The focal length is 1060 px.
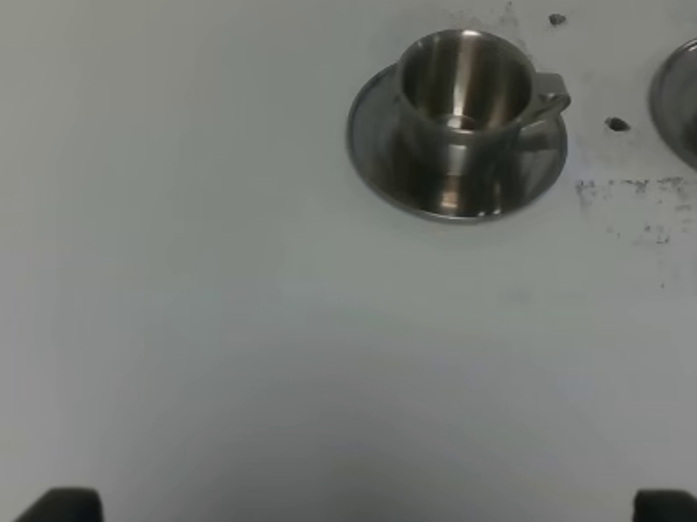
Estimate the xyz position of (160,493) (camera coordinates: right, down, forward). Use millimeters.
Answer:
(-63, 78, 357)

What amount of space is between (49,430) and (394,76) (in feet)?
0.61

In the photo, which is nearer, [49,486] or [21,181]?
[49,486]

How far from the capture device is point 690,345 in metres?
0.40

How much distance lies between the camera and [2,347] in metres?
0.39

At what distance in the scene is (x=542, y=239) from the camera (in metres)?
0.42

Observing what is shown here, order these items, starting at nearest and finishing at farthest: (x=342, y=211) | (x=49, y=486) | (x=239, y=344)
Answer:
(x=49, y=486)
(x=239, y=344)
(x=342, y=211)

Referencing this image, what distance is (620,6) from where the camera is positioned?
0.50 m

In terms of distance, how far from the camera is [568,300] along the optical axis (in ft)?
1.34

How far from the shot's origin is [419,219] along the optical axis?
16.86 inches

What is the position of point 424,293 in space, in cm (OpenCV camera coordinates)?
(2.9, 1.2, 40.8)

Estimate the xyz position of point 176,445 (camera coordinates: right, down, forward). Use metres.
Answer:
(-0.060, 0.064, 0.368)

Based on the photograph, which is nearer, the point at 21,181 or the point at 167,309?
the point at 167,309

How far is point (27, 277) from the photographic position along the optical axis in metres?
0.41

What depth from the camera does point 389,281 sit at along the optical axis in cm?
41.1

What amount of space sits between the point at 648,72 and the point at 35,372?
293 millimetres

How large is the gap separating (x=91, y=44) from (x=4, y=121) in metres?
0.06

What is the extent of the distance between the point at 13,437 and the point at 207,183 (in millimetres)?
128

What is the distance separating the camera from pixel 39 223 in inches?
16.53

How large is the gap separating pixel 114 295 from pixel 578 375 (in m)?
0.18

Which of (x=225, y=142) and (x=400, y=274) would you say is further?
(x=225, y=142)

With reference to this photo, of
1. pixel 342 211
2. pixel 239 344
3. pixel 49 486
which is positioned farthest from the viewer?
pixel 342 211

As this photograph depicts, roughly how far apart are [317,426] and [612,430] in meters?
0.10
